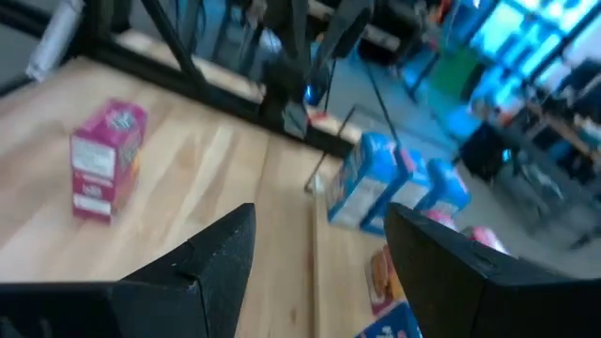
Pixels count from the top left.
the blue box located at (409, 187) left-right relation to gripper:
right
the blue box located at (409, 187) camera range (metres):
0.401
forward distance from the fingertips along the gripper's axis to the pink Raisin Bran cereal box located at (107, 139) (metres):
0.177
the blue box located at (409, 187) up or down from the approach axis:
down
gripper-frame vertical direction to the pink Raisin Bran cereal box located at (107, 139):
down
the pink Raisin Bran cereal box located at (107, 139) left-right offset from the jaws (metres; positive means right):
-0.189
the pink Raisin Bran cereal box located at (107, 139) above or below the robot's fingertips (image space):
above
